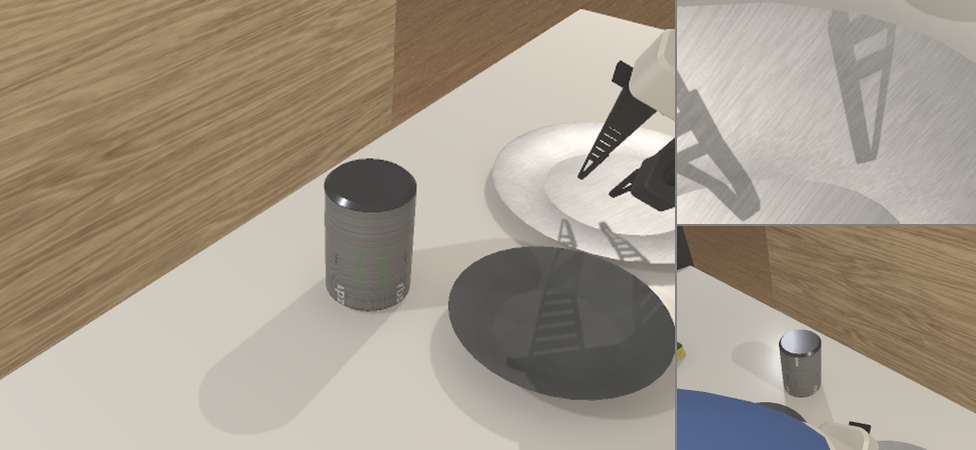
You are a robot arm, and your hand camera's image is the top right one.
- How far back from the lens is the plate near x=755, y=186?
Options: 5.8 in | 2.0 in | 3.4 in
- 5.8 in
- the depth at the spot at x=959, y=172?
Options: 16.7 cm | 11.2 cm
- 16.7 cm
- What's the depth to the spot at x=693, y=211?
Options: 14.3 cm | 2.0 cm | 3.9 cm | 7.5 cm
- 14.3 cm
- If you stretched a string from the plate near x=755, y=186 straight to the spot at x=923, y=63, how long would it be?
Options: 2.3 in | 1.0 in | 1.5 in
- 2.3 in
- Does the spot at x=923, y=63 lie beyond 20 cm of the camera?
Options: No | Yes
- No
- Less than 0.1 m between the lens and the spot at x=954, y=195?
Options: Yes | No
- No
